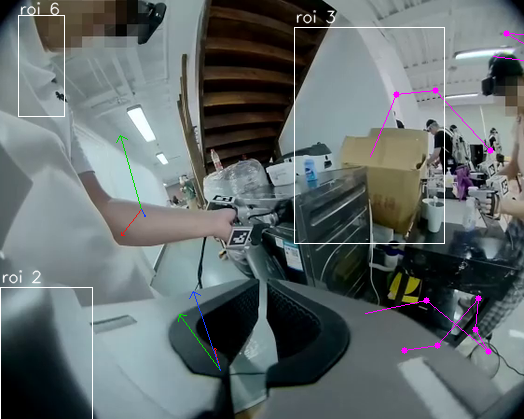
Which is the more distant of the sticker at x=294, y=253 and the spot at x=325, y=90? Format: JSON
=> {"value": "spot at x=325, y=90"}
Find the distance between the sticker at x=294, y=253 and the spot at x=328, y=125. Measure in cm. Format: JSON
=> {"value_cm": 169.2}
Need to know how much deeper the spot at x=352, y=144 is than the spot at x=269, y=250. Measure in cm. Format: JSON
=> {"value_cm": 34.6}
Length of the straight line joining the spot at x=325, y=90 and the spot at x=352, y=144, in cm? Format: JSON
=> {"value_cm": 98.2}
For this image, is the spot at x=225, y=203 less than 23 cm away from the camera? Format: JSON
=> {"value": false}
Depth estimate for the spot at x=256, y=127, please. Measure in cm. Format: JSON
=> {"value_cm": 192.8}
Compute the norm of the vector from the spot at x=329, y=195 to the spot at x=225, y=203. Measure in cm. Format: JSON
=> {"value_cm": 33.7}
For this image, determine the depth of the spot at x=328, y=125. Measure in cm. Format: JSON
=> {"value_cm": 146.5}
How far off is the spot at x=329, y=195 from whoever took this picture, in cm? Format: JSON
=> {"value_cm": 44.8}
